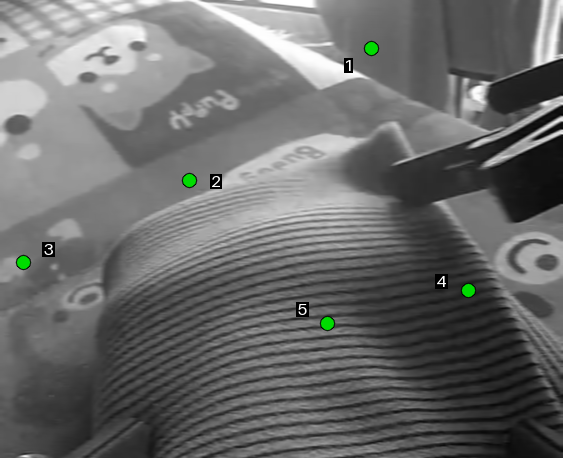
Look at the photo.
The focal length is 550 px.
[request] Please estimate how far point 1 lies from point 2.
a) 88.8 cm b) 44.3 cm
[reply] a
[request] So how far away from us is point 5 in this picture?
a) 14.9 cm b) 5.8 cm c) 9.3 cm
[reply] a
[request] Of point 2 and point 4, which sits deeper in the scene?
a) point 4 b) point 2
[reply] b
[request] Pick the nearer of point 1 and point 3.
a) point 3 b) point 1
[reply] a
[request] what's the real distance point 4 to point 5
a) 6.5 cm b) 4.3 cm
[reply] b
